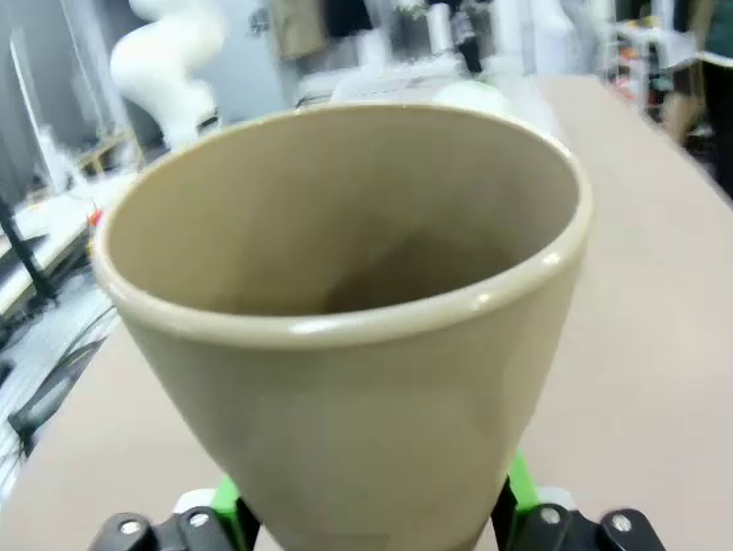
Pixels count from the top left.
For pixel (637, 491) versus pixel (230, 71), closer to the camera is pixel (637, 491).
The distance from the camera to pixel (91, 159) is 2.6 m.
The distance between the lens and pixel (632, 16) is 3.0 m.
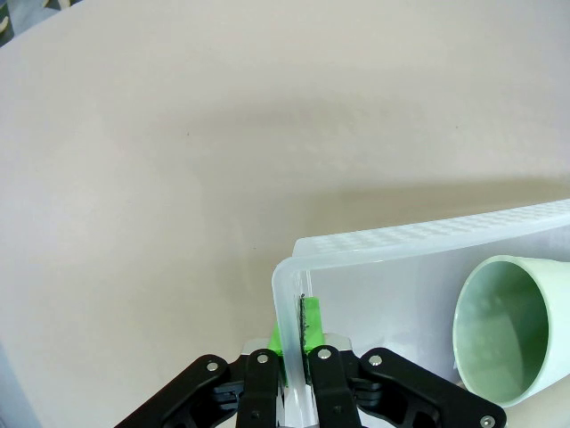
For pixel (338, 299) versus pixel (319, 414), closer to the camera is pixel (319, 414).
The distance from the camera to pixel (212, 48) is 0.2 m.
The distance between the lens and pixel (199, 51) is 0.2 m.
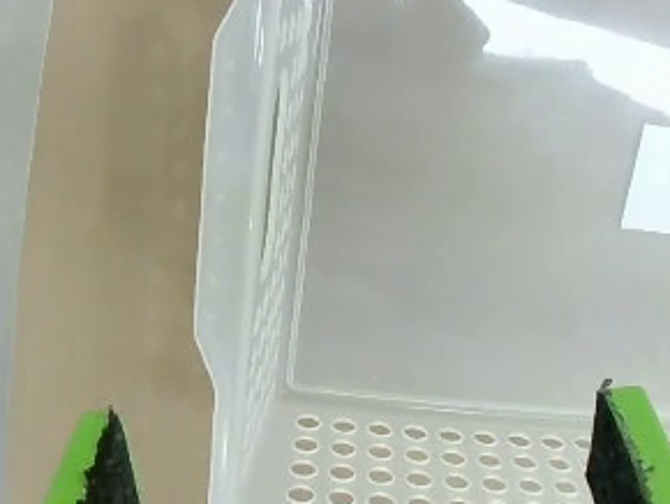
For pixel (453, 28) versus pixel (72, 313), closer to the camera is pixel (453, 28).
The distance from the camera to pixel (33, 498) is 0.3 m.
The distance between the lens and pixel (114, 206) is 0.3 m.
